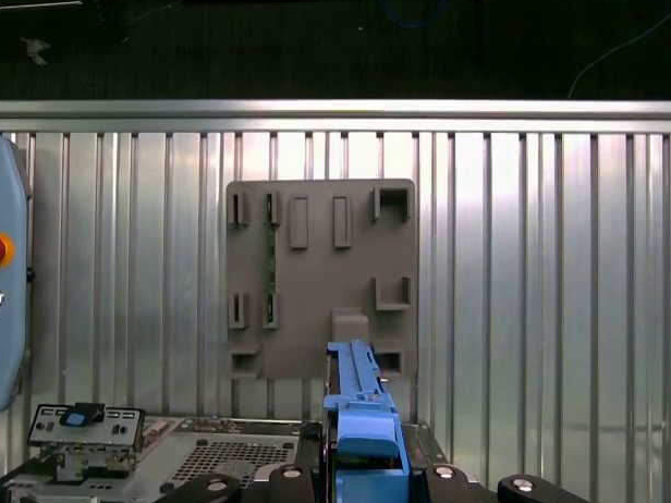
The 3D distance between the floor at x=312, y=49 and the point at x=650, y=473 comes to 1.261 m.
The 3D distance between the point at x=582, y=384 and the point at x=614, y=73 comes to 1.212 m.
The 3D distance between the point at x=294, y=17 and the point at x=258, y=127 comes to 0.996 m.
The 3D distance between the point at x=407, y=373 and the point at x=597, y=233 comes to 0.263 m.
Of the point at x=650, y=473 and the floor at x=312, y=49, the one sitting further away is the floor at x=312, y=49.
